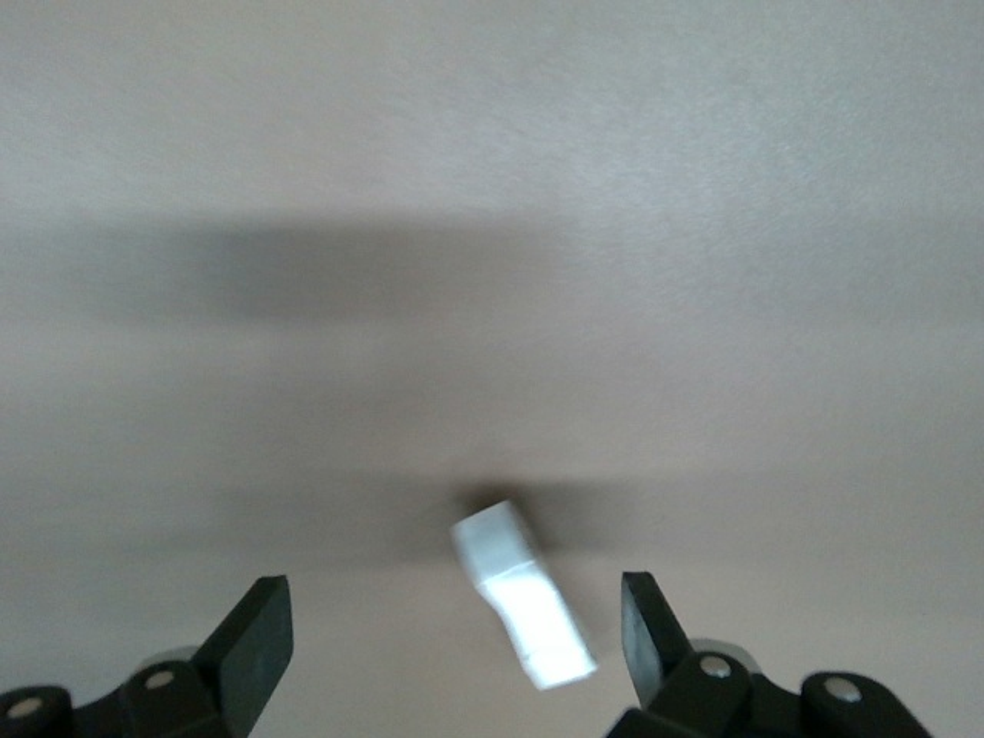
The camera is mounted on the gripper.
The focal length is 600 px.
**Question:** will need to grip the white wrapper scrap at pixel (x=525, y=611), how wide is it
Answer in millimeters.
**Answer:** 22 millimeters.

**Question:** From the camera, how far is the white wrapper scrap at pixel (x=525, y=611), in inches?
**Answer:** 7.7 inches.

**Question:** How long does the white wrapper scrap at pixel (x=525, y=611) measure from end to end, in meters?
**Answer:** 0.067 meters.

